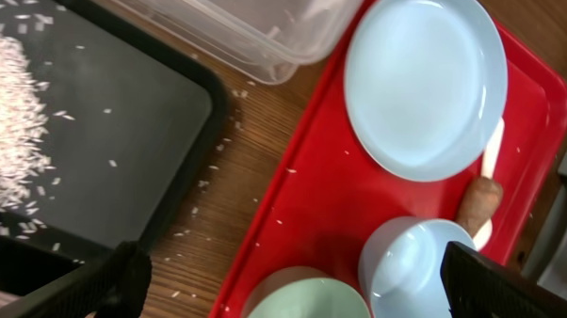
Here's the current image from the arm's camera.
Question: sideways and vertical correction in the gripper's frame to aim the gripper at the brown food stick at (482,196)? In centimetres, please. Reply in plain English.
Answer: The in-plane displacement from the gripper axis to the brown food stick at (482,196) amounts to 18.9cm right and 10.6cm down.

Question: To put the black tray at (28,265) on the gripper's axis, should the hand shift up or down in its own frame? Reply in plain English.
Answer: For pointing at the black tray at (28,265), the required vertical shift in the gripper's own frame is down.

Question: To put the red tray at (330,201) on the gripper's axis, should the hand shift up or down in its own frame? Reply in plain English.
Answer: In the end effector's frame, pointing straight at the red tray at (330,201) requires the gripper to move down.

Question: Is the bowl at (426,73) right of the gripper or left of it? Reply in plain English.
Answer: With the gripper as reference, the bowl at (426,73) sits to the right.

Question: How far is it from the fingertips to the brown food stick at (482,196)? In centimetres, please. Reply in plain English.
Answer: The Euclidean distance from the gripper fingertips to the brown food stick at (482,196) is 28.5cm.

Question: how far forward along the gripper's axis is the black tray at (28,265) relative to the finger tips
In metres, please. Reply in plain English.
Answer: Depth-wise, along the approach, the black tray at (28,265) lies in front of the fingers by 0.090m.

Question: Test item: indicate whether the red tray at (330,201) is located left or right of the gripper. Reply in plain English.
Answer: From the hand's current position, the red tray at (330,201) is to the right.

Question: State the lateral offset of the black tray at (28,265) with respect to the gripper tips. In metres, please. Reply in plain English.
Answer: Relative to the jaws, the side-to-side position of the black tray at (28,265) is 0.195m left.

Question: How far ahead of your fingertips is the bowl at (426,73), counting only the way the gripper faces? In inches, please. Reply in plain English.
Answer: For the fingertips to be even with the bowl at (426,73), the arm must advance 9.2in.

